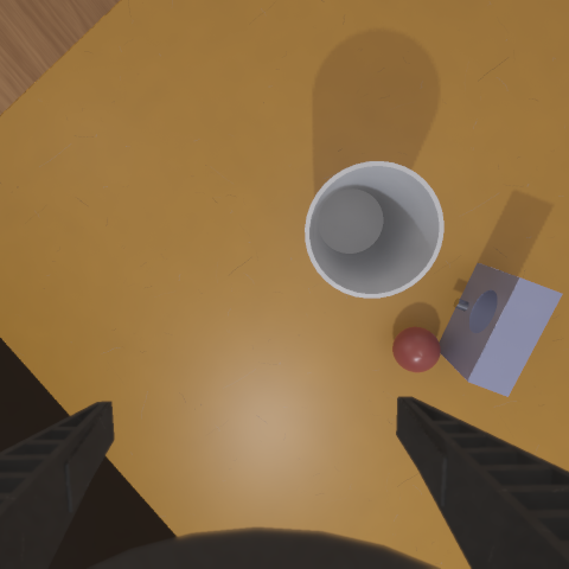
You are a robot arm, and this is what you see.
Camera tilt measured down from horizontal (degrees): 79
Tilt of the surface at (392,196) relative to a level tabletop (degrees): 83
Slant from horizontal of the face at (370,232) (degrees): 0
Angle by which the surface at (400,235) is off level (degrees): 83
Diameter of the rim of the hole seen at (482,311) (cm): 3.7
